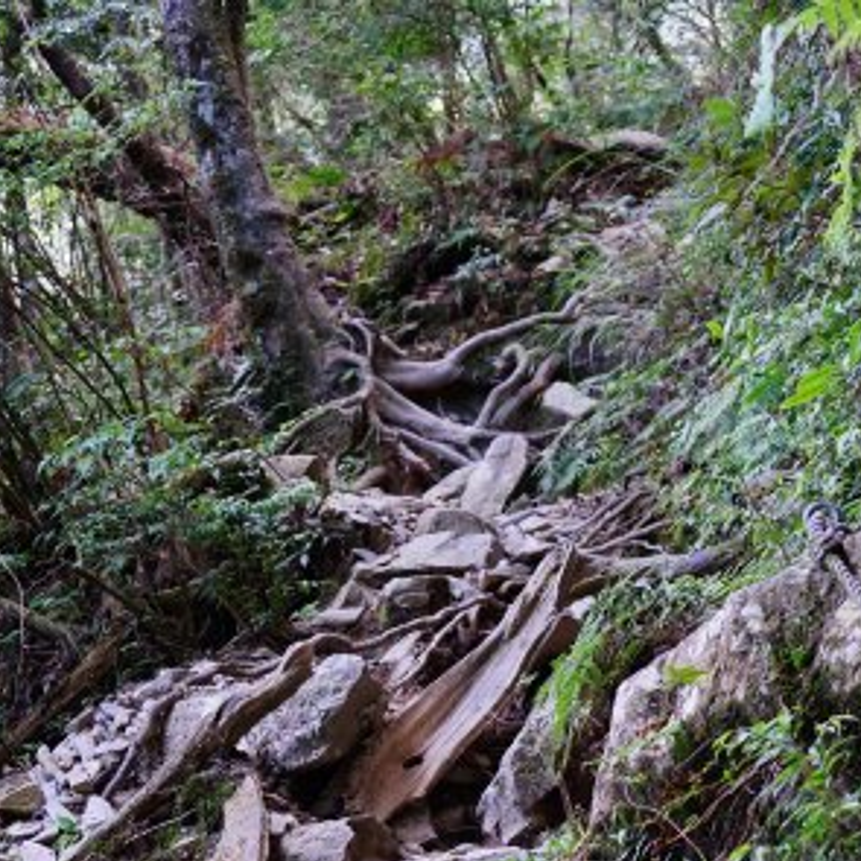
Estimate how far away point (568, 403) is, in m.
9.375
